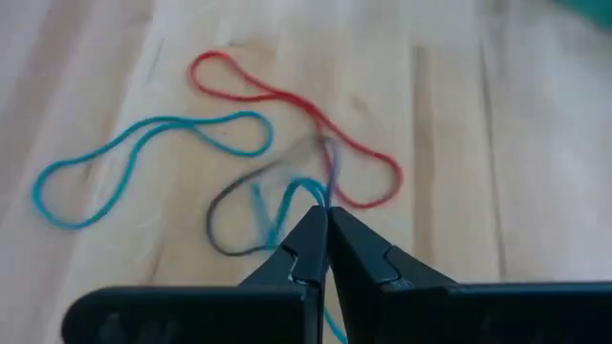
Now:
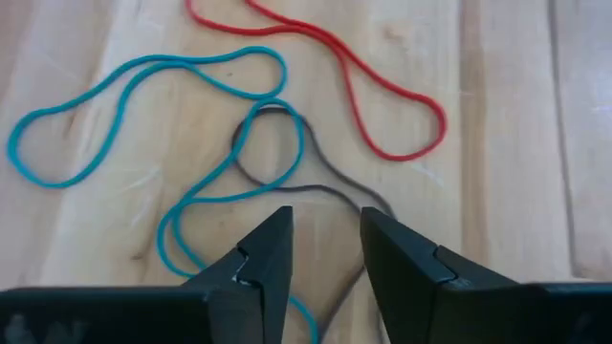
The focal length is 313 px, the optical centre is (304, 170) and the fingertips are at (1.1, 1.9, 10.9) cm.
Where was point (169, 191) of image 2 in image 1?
[171, 233]
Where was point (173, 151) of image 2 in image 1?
[175, 199]
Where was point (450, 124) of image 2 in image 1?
[405, 178]
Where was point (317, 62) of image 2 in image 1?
[298, 125]
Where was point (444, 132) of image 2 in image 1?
[400, 184]
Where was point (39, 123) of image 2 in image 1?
[61, 172]
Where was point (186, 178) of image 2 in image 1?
[186, 222]
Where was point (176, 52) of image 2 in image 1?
[180, 113]
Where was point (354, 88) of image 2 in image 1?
[328, 148]
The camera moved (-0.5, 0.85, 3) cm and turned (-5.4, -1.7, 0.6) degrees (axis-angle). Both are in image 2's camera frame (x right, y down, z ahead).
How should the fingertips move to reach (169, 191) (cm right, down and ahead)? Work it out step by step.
Match in image 1: (171, 233)
Lens distortion: small
Without the rotation = (171, 233) rotated by (5.4, 1.7, -0.6) degrees = (184, 204)
Parallax in x = 184 - 169 = 15 px
Pixels from centre = 184 - 304 = -120 px
Depth = (focal length * move right - pixels from centre * move ahead) / parallax = (313 * (-0.5) - (-120) * 3) / 15 = (-156.5 - (-360)) / 15 = 203.5 / 15 = 13.6 cm
Right of the camera = (x - centre x) * depth / focal length = (169 - 304) * 13.6 / 313 = -5.9 cm
Down from the camera = (y - centre y) * depth / focal length = (191 - 170) * 13.6 / 313 = 0.9 cm
Offset = (right, down, depth) - fingertips = (-5.9, 0.9, 13.6) - (1.1, 1.9, 10.9) = (-7.0, -1.0, 2.7) cm
Between the fingers? no
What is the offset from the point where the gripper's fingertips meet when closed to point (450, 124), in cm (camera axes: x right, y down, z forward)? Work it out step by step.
Match in image 1: (405, 178)
Lens distortion: small
Without the rotation = (405, 178) rotated by (5.4, 1.7, -0.6) degrees = (416, 147)
Parallax in x = 416 - 450 = -34 px
Pixels from centre = 416 - 304 = 112 px
Depth = (focal length * move right - pixels from centre * move ahead) / parallax = (313 * (-0.5) - 112 * 3) / (-34) = (-156.5 - 336) / (-34) = -492.5 / (-34) = 14.5 cm
Right of the camera = (x - centre x) * depth / focal length = (450 - 304) * 14.5 / 313 = 6.8 cm
Down from the camera = (y - centre y) * depth / focal length = (124 - 170) * 14.5 / 313 = -2.1 cm
Offset = (right, down, depth) - fingertips = (6.8, -2.1, 14.5) - (1.1, 1.9, 10.9) = (5.7, -4.0, 3.6) cm
Between the fingers? no
